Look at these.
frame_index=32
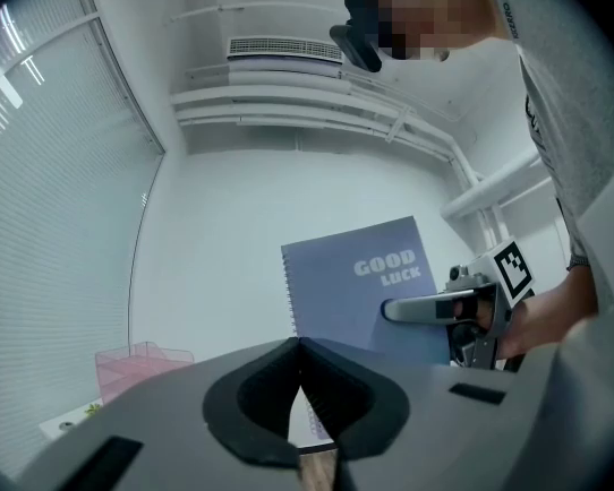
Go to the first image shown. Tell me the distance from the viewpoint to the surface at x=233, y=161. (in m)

1.42 m

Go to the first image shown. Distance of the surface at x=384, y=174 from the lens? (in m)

1.65 m

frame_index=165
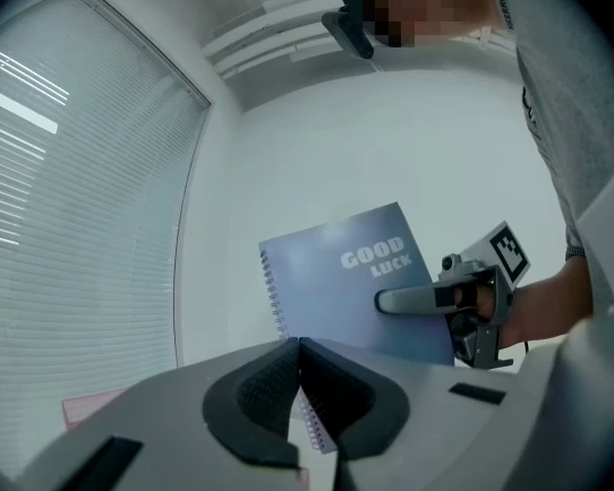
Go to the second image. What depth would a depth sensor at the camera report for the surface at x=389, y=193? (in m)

0.70 m

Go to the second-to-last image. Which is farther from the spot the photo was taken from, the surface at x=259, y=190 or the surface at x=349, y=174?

the surface at x=349, y=174

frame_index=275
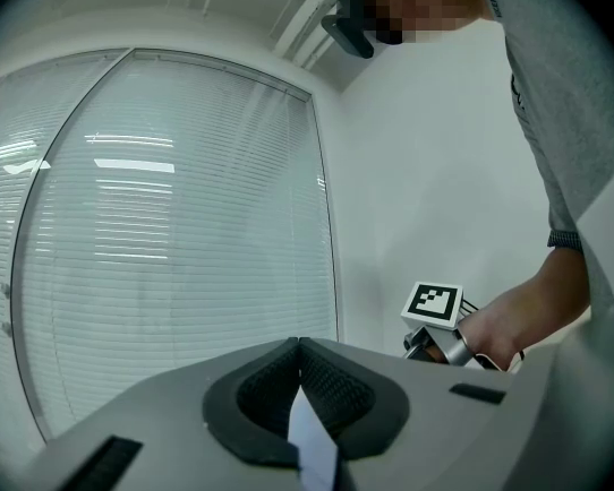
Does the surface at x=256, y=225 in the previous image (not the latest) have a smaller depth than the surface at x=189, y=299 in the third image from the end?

yes

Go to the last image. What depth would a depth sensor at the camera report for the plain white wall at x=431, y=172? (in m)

0.62 m

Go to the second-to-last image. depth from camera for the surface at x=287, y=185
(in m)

0.87 m

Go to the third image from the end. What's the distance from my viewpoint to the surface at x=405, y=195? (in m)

1.60 m

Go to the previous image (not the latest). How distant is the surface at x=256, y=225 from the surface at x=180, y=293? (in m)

0.48 m

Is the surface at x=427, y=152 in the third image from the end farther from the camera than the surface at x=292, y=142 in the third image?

yes

